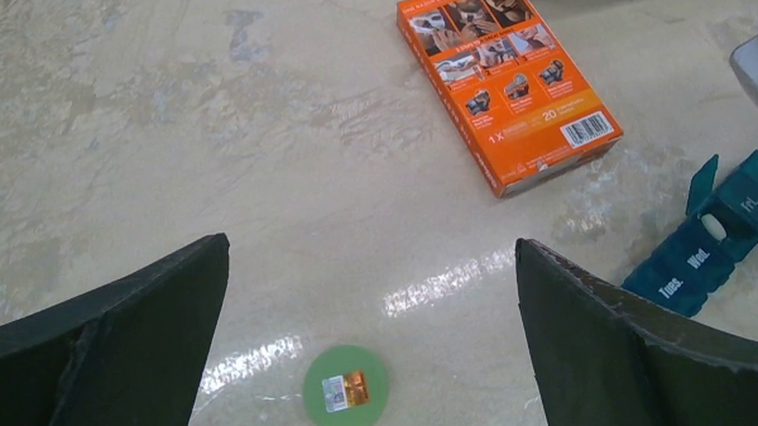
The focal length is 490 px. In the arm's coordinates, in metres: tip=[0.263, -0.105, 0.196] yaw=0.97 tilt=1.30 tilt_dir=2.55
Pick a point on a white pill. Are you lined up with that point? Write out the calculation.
White pill: pixel (710, 223)
Where the gripper would land if it went straight down: (388, 333)
Offset right in the image ≈ 0.219 m
Offset up in the image ≈ 0.070 m
Image right, in the arm's axes = (cos(yaw), sin(yaw)) = (cos(0.97), sin(0.97)) = (0.565, 0.825)
Image up, in the arm's axes = (-sin(yaw), cos(yaw)) = (-0.825, 0.565)
Move = offset right · image right + offset up · image up = 0.219 · (0.565, 0.825) + 0.070 · (-0.825, 0.565) = (0.066, 0.220) m
New position = tip + move = (0.263, -0.105) + (0.066, 0.220) = (0.329, 0.115) m
Distance to move = √(0.066² + 0.220²) = 0.230 m
Lined up (within 0.02 m)? 0.230 ≥ 0.02, so no
